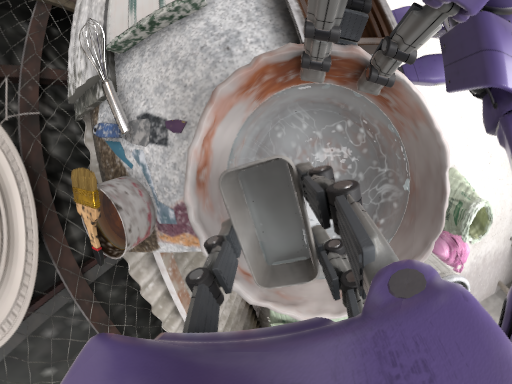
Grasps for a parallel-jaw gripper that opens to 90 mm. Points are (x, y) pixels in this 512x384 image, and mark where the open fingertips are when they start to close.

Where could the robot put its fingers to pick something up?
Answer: [[115, 124], [131, 89]]

